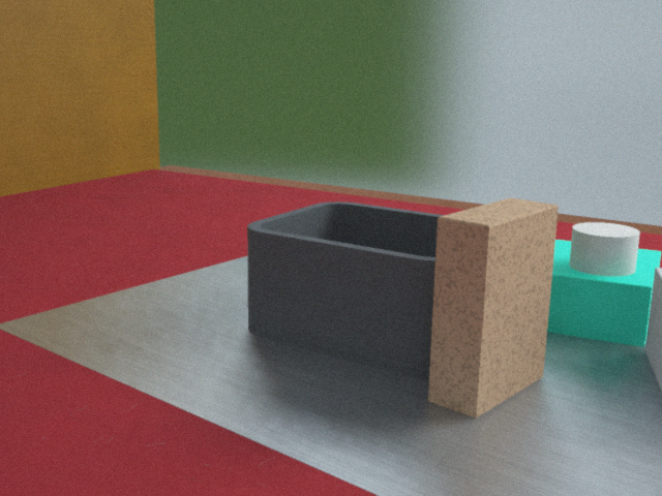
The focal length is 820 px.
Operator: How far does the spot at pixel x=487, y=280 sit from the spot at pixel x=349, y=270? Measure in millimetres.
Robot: 89 millimetres
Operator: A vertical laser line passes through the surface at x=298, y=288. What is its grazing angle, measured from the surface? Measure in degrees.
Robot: 0°
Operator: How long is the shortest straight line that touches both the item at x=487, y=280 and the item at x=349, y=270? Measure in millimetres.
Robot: 9 millimetres
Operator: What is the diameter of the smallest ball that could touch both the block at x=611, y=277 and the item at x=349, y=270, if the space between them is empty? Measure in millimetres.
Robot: 6 millimetres
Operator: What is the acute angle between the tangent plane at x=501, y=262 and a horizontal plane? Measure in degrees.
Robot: 90°
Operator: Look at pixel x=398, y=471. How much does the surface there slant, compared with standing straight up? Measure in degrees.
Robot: 90°
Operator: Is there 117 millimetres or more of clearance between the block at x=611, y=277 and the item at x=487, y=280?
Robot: no
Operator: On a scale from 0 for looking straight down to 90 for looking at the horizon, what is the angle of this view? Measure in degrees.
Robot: 75°
